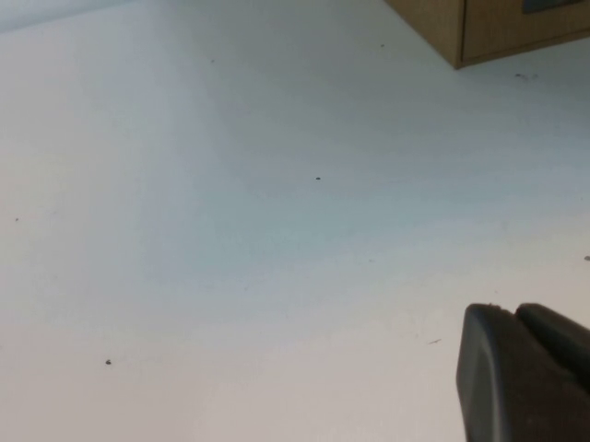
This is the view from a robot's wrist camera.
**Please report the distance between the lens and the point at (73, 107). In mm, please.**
458

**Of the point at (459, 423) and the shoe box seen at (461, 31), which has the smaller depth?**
point at (459, 423)

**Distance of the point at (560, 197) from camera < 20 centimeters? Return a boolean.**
False

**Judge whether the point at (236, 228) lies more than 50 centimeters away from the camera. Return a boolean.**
False

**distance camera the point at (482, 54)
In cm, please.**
42.0

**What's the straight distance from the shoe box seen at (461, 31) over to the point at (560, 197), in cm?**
16.0

